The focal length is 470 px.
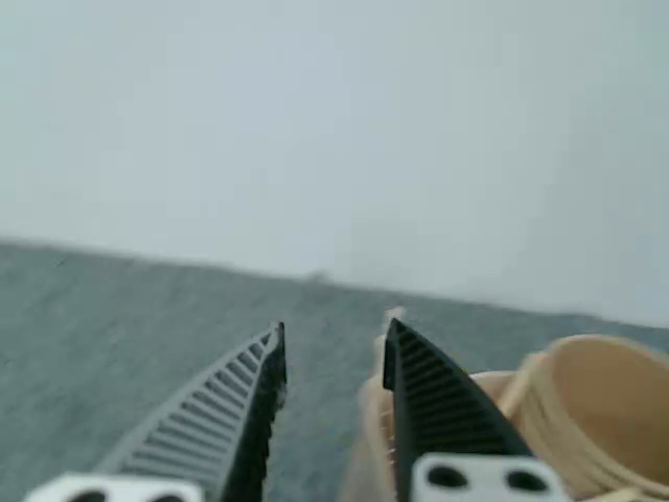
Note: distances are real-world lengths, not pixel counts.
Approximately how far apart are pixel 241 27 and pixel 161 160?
13.7 cm

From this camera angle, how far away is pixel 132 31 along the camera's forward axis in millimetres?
347

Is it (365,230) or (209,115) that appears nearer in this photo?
(209,115)

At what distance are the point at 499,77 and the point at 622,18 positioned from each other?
93mm

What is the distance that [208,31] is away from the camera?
1.145 feet

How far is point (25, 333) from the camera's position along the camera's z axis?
0.382 metres

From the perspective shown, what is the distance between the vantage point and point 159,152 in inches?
16.16

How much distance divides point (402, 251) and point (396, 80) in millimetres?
179

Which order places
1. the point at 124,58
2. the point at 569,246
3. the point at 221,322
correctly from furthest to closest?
the point at 569,246 → the point at 221,322 → the point at 124,58

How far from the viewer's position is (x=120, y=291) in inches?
17.07

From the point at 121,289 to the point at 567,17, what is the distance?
42.9cm

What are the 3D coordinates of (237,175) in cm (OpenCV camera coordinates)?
(-8.7, -7.0, 42.8)

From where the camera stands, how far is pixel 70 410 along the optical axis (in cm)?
33.8

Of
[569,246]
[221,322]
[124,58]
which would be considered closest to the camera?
[124,58]

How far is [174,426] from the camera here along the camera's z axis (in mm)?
85

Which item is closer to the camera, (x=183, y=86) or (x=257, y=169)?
(x=183, y=86)

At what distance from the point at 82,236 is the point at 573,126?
0.464m

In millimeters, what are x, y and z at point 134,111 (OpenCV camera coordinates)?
(-163, -115, 386)

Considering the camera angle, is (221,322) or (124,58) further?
(221,322)

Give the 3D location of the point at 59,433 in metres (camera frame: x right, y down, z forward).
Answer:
(-0.188, 0.124, 0.324)

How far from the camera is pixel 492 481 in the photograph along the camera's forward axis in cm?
7.0

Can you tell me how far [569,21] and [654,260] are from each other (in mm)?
287

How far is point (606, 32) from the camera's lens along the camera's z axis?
35.2 centimetres
